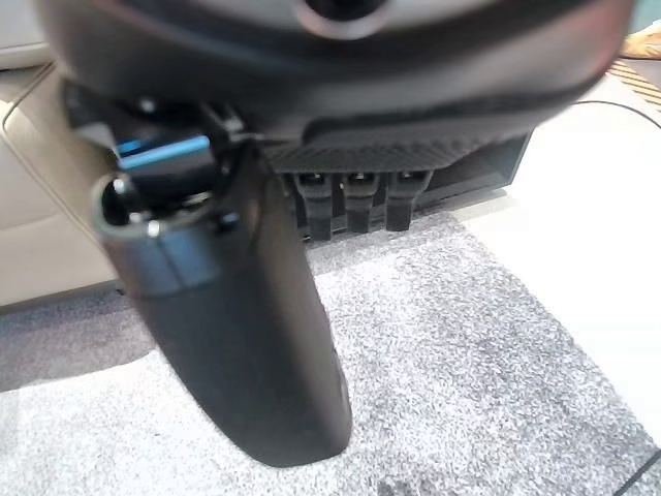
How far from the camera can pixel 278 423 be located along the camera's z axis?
0.263 feet

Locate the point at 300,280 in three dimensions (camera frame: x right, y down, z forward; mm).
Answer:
(-7, 6, 76)

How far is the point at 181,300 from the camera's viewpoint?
2.37 inches

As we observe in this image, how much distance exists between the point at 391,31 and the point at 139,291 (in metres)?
0.062

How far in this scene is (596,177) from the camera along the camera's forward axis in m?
0.683

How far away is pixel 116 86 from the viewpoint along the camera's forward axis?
5.0 cm

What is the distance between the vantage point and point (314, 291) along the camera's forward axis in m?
0.085

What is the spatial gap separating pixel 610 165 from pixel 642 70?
643 mm

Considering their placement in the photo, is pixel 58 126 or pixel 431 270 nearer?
pixel 58 126

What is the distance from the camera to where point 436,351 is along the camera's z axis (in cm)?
46.7

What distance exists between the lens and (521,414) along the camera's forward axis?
403mm

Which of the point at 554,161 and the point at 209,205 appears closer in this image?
the point at 209,205

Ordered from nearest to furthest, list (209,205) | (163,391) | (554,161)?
(209,205) → (163,391) → (554,161)

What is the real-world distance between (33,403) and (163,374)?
203mm

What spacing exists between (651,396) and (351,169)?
557mm

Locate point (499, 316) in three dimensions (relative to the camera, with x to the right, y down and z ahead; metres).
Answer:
(0.272, 0.094, 0.494)

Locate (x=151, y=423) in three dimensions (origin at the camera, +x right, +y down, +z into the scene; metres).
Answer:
(-0.248, 0.235, 0.443)

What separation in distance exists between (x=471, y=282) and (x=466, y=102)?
539 mm

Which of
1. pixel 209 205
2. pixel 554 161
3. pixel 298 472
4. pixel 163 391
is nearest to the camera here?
pixel 209 205

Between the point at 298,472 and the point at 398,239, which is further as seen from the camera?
the point at 398,239

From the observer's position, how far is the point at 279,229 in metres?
0.069

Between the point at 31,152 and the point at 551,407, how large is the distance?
2.416ft

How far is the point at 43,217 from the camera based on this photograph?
434mm
